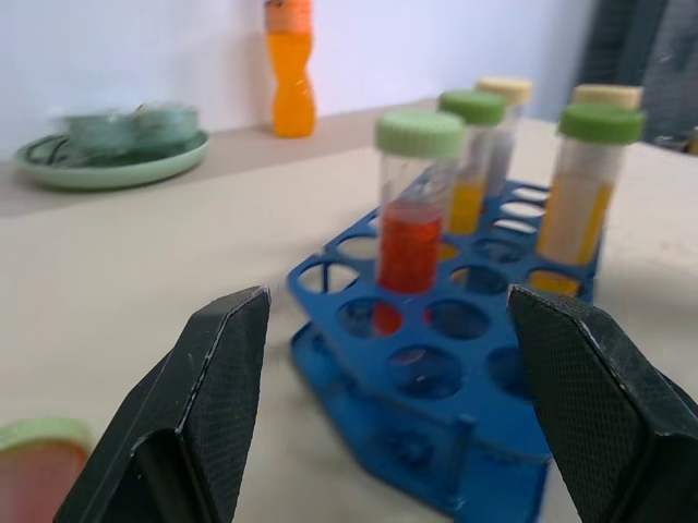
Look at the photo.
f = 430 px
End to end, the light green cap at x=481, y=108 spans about 3.4 centimeters.
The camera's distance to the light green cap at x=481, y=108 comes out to 21.1 centimeters.
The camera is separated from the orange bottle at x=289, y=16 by 53.5 centimeters.
